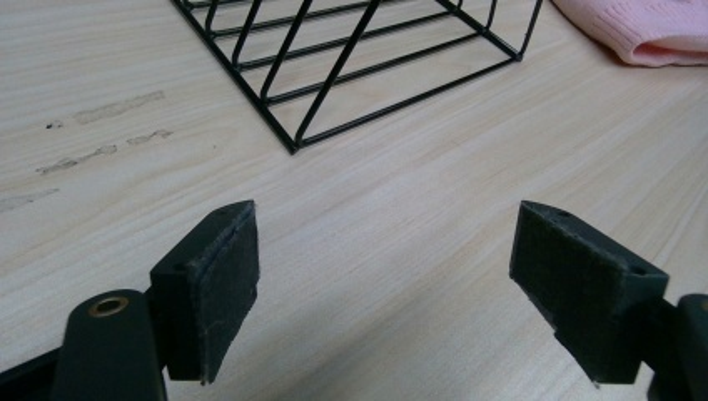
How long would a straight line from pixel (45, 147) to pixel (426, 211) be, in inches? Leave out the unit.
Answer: 6.7
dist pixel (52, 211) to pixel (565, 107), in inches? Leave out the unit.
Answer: 11.2
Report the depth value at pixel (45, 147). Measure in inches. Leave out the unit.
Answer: 6.0
